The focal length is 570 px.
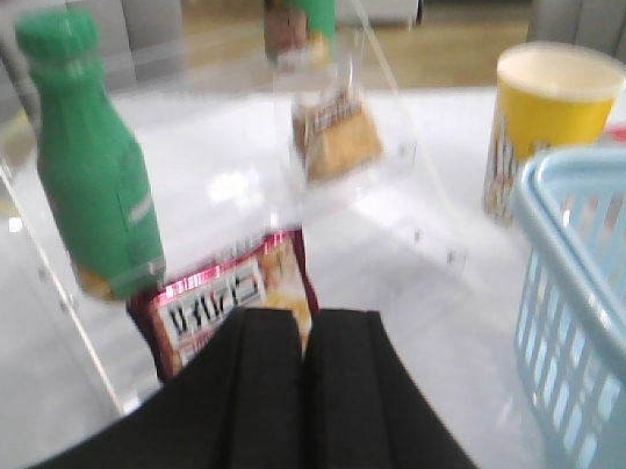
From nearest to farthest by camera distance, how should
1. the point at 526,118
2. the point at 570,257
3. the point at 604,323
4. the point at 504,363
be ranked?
the point at 604,323, the point at 570,257, the point at 504,363, the point at 526,118

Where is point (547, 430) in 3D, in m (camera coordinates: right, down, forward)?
(0.176, 0.147, 0.438)

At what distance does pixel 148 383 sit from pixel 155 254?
0.133 metres

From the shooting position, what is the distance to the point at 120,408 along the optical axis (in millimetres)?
392

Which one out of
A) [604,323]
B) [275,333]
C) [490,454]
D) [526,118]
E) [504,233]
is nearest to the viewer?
[275,333]

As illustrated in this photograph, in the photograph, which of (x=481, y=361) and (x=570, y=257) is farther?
(x=481, y=361)

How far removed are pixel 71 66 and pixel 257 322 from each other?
10.35 inches

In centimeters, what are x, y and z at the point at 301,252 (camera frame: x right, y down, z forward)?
(-0.9, 1.4, 44.9)

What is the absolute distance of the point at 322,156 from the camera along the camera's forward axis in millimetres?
501

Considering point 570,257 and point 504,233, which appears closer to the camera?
point 570,257

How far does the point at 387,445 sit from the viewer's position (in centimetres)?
7.7

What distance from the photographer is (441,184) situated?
716mm

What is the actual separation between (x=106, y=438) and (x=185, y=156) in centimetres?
72.5

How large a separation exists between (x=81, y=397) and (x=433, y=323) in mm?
314

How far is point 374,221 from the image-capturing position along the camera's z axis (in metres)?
0.658

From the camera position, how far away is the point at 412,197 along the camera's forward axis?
69.4 centimetres

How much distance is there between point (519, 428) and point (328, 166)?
0.864 ft

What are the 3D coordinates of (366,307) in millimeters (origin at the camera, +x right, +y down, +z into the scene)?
(52, 70, 554)

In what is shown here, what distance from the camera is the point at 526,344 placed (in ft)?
1.512

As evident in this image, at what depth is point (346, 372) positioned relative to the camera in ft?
0.303

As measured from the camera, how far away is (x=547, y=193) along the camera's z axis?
0.375 meters

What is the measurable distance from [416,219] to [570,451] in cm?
31.4

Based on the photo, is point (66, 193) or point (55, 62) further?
point (66, 193)
